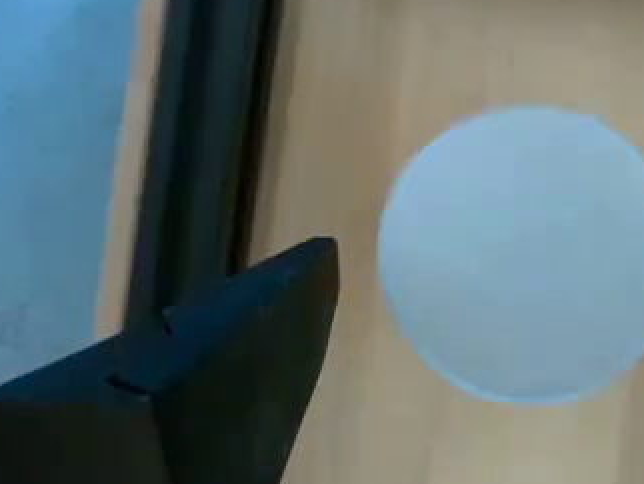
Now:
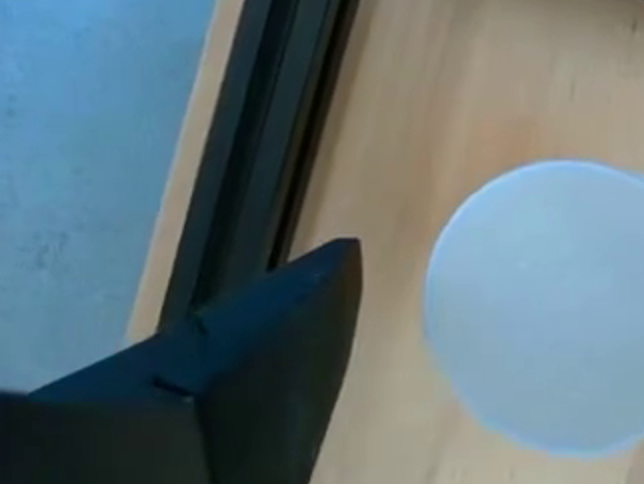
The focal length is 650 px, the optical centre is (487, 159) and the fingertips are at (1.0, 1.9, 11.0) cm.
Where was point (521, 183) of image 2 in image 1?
[467, 135]
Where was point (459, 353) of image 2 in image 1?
[428, 315]
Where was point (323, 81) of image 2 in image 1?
[257, 85]
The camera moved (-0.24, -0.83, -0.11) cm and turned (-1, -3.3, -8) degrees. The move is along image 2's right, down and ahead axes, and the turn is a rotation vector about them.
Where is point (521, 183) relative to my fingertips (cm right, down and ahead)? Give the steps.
Same point in image 1: (467, 135)
Lens distortion: small
Corrected for the turn = (467, 135) rotated by (1, 3.3, 8) degrees = (509, 124)
Disparity in y = 124 - 183 = -59 px
Pixels from centre = 124 - 159 = -35 px
Depth = (focal length * move down - pixels from centre * move ahead) / disparity = (650 * (-0.83) - (-35) * (-0.11)) / (-59) = (-539.5 - 3.85) / (-59) = -543.35 / (-59) = 9.2 cm
Right of the camera = (x - centre x) * depth / focal length = (521 - 487) * 9.2 / 650 = 0.5 cm
Down from the camera = (y - centre y) * depth / focal length = (183 - 159) * 9.2 / 650 = 0.3 cm
From the fingertips = (right, down, depth) - fingertips = (0.5, 0.3, 9.2) - (1.0, 1.9, 11.0) = (-0.5, -1.6, -1.8) cm
Between the fingers? no
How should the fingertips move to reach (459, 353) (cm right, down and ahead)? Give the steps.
Same point in image 1: (428, 315)
Lens distortion: small
Corrected for the turn = (428, 315) rotated by (1, 3.3, 8) degrees = (445, 295)
Disparity in y = 295 - 353 = -58 px
Pixels from centre = 295 - 159 = 136 px
Depth = (focal length * move down - pixels from centre * move ahead) / disparity = (650 * (-0.83) - 136 * (-0.11)) / (-58) = (-539.5 - (-14.96)) / (-58) = -524.54 / (-58) = 9.0 cm
Right of the camera = (x - centre x) * depth / focal length = (459 - 487) * 9.0 / 650 = -0.4 cm
Down from the camera = (y - centre y) * depth / focal length = (353 - 159) * 9.0 / 650 = 2.7 cm
From the fingertips = (right, down, depth) - fingertips = (-0.4, 2.7, 9.0) - (1.0, 1.9, 11.0) = (-1.4, 0.8, -2.0) cm
Between the fingers? yes
